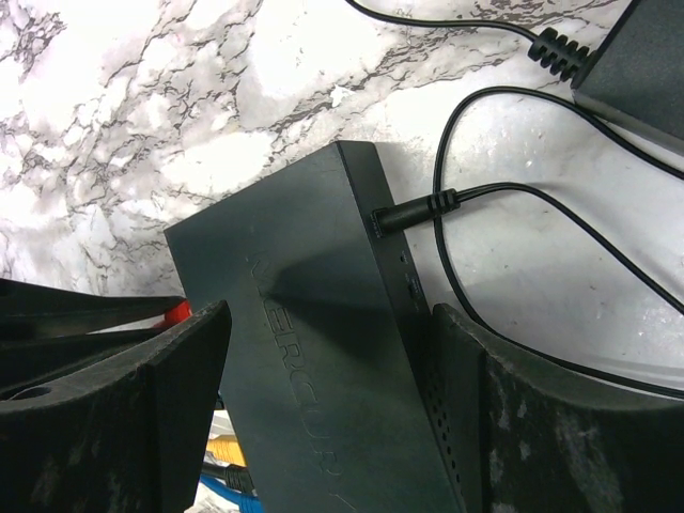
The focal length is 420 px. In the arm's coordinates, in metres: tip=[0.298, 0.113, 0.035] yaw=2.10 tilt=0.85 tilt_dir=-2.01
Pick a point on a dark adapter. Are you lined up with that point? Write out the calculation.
Dark adapter: at (641, 55)
Spot straight below the gripper: (328, 314)
Error right in the picture ≈ 0.084 m
Error up in the picture ≈ 0.071 m
Picture right, in the arm's axes = (cos(yaw), sin(yaw)) = (cos(2.10), sin(2.10)) = (-0.505, 0.863)
Picture up, in the arm's axes = (-sin(yaw), cos(yaw)) = (-0.863, -0.505)
Move = error right × picture right + error up × picture up = 0.084 × (-0.505, 0.863) + 0.071 × (-0.863, -0.505) = (-0.104, 0.037) m
Target = tip + move = (0.298, 0.113) + (-0.104, 0.037) = (0.194, 0.150) m
Distance to move = √((-0.104)² + 0.037²) = 0.110 m
Lined up (within 0.02 m)? 0.110 ≥ 0.02, so no
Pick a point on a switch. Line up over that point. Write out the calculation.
Switch: at (322, 354)
Spot straight below the gripper: (328, 314)
Error right in the picture ≈ -0.003 m
Error up in the picture ≈ -0.015 m
Picture right, in the arm's axes = (cos(yaw), sin(yaw)) = (cos(2.10), sin(2.10)) = (-0.505, 0.863)
Picture up, in the arm's axes = (-sin(yaw), cos(yaw)) = (-0.863, -0.505)
Move = error right × picture right + error up × picture up = -0.003 × (-0.505, 0.863) + (-0.015) × (-0.863, -0.505) = (0.014, 0.005) m
Target = tip + move = (0.298, 0.113) + (0.014, 0.005) = (0.312, 0.118) m
Distance to move = √(0.014² + 0.005²) = 0.015 m
Already lined up (within 0.02 m)? 0.015 < 0.02, so yes
